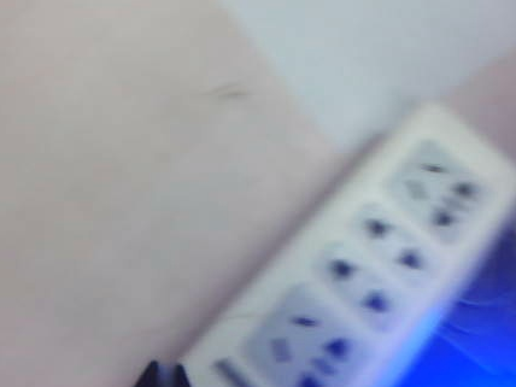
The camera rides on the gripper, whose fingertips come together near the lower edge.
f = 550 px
How far is the power strip @ (x=306, y=352) from where the fingertips are?
A: 11 centimeters B: 3 centimeters C: 21 centimeters D: 6 centimeters
Answer:
A
